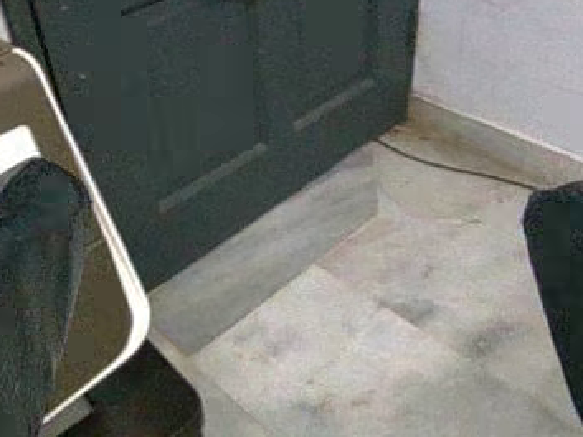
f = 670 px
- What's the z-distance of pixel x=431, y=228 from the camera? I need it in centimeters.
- Approx. 125.6 cm.
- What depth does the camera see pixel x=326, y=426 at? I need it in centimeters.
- Approx. 97.3 cm.
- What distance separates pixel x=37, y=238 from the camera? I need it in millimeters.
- Approx. 78 mm.
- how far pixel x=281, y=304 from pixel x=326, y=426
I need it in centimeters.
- Approx. 23.0 cm.
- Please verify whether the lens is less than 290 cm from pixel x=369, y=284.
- Yep.
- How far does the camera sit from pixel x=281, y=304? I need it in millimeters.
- Approx. 1136 mm.
